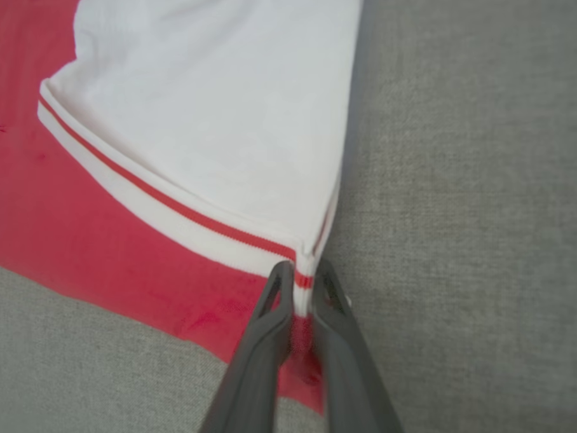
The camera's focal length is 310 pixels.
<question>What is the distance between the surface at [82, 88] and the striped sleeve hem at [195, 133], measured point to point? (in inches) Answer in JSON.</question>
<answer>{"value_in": 3.1}</answer>
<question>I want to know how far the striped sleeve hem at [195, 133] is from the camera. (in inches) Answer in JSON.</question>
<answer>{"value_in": 5.5}</answer>
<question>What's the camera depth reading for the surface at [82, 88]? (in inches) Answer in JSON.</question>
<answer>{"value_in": 6.5}</answer>
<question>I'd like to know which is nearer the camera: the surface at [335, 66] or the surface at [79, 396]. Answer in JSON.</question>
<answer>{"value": "surface at [335, 66]"}</answer>
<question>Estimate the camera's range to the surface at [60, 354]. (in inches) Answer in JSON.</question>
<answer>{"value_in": 6.8}</answer>
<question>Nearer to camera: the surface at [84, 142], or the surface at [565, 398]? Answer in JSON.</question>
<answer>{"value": "surface at [565, 398]"}</answer>
